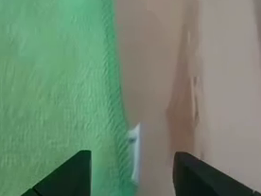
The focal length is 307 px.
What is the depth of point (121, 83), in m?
0.121
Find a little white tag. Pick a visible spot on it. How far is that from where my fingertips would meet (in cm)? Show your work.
Where the fingertips would meet: at (138, 167), depth ~ 11.0 cm
Little white tag: at (135, 149), depth ~ 11.6 cm
Ahead = object depth - fingertip depth = 11.6 - 11.0 = 0.6 cm
Right of the fingertips ~ -0.1 cm
Down from the fingertips ~ -0.6 cm
Total distance = sqrt(ahead**2 + right**2 + down**2) = sqrt(0.6**2 + (-0.1)**2 + (-0.6)**2) = 0.9 cm
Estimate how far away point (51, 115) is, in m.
0.111
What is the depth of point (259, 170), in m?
0.127
